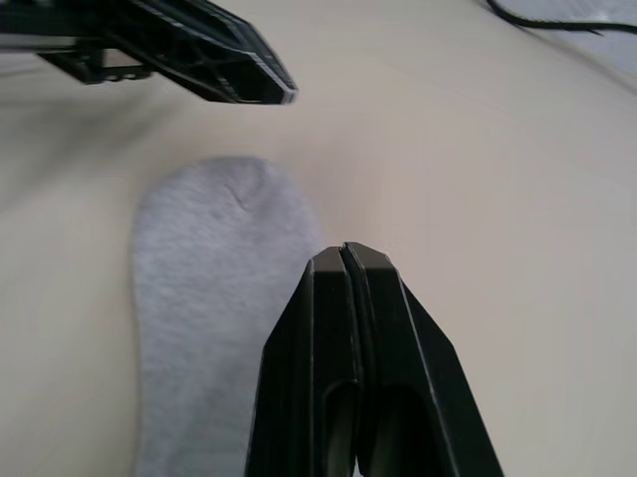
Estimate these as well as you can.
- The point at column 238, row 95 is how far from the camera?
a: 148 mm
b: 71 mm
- a
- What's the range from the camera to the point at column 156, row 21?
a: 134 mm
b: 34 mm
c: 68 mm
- a
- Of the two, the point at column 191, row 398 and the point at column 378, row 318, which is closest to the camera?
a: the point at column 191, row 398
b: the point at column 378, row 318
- b
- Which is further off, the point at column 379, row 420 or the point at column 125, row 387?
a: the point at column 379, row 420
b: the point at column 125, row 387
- b
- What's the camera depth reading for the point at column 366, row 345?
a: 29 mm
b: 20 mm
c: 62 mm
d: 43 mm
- c
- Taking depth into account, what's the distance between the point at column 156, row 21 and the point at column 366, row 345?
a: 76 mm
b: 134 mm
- b
